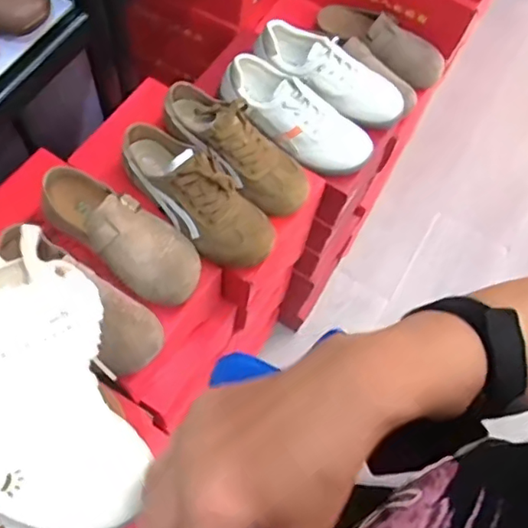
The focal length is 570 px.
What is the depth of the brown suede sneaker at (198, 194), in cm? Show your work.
Edge pixels: (131, 125), (259, 263)
Physical span across the view ≈ 23.3 cm
Span in pixels = √((259 − 131)² + (263 − 125)²) = 188 px
Distance = focal length × physical span ÷ span in pixels = 570 × 23.3 ÷ 188 = 70.6 cm
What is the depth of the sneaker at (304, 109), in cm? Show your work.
Edge pixels: (228, 63), (361, 167)
Physical span across the view ≈ 23.3 cm
Span in pixels = √((361 − 228)² + (167 − 63)²) = 169 px
Distance = focal length × physical span ÷ span in pixels = 570 × 23.3 ÷ 169 = 78.6 cm
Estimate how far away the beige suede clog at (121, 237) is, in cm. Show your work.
Edge pixels: (47, 171), (193, 292)
Physical span across the view ≈ 22.5 cm
Span in pixels = √((193 − 47)² + (292 − 171)²) = 190 px
Distance = focal length × physical span ÷ span in pixels = 570 × 22.5 ÷ 190 = 67.5 cm
